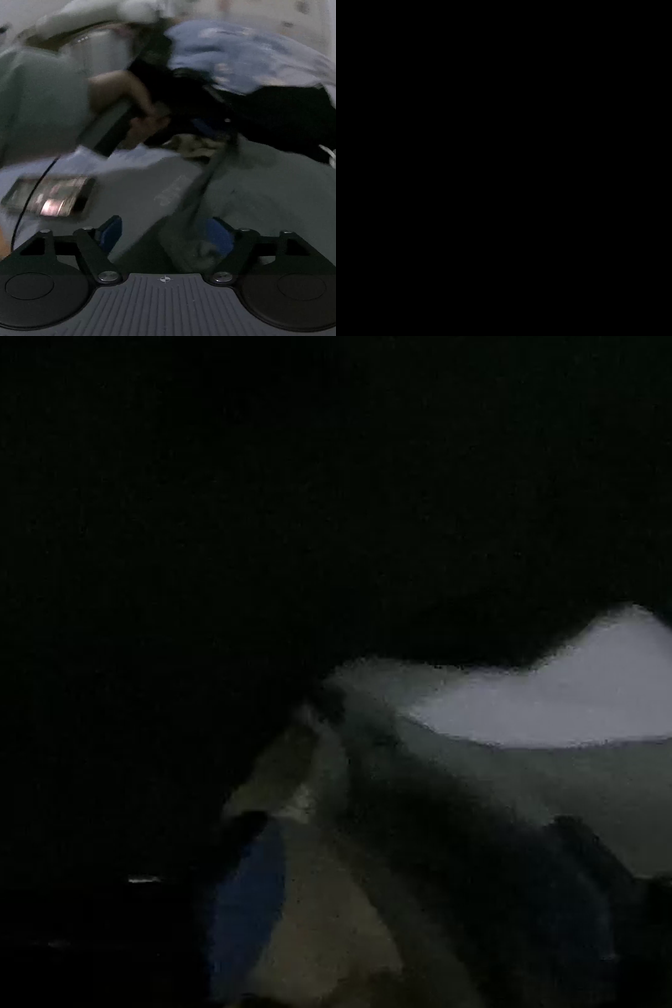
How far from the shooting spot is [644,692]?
0.924 feet

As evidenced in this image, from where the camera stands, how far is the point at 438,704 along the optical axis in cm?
23.2

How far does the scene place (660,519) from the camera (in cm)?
28.8

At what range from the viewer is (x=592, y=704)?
0.868 ft

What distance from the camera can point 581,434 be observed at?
26.9 cm

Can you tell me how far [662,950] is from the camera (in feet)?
0.277

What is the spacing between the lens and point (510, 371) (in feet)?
0.857

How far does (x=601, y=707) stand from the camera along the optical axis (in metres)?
0.266

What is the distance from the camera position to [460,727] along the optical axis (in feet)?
0.757
